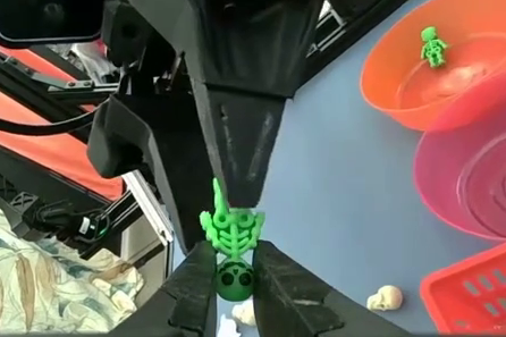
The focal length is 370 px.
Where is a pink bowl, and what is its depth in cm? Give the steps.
Position in the image: (488, 163)
Endpoints: (489, 78), (489, 238)
Apparent size = 238 - 78 = 160 px
Physical size ≈ 10.7 cm
Distance from the camera = focal length * physical size / apparent size = 370 * 10.7 / 160 = 24.7 cm
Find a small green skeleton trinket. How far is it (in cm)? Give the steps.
Position in the image: (435, 45)
Endpoints: (434, 27), (434, 67)
Apparent size = 67 - 27 = 40 px
Physical size ≈ 3.4 cm
Distance from the camera = focal length * physical size / apparent size = 370 * 3.4 / 40 = 31.4 cm
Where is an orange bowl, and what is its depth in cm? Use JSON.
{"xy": [482, 23], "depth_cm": 29.9}
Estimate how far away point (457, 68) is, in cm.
31.1
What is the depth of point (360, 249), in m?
0.300
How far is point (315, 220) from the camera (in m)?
0.351
